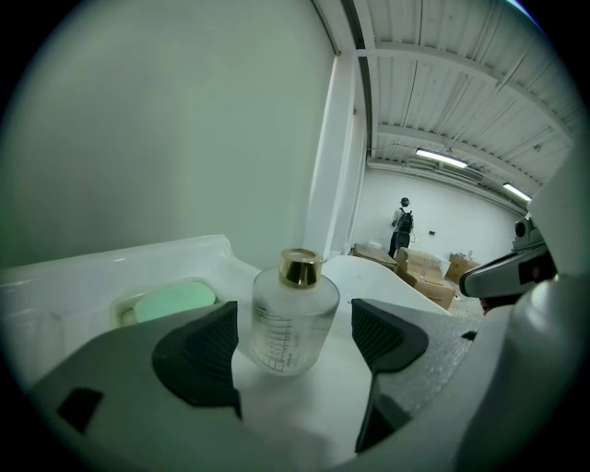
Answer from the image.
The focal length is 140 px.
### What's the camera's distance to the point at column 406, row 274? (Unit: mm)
Approx. 1370 mm.

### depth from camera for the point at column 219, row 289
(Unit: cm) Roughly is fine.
Approx. 17 cm.

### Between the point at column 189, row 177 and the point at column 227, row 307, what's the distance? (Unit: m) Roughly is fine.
Approx. 0.36 m.

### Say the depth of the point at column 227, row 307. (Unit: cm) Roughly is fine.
Approx. 7 cm.

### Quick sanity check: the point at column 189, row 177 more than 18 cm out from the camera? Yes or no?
Yes.

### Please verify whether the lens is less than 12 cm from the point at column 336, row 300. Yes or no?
Yes.

